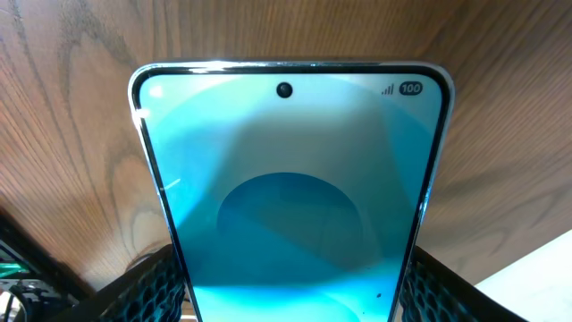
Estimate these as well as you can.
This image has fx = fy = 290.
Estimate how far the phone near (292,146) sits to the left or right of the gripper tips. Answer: Right: 0.002 m.
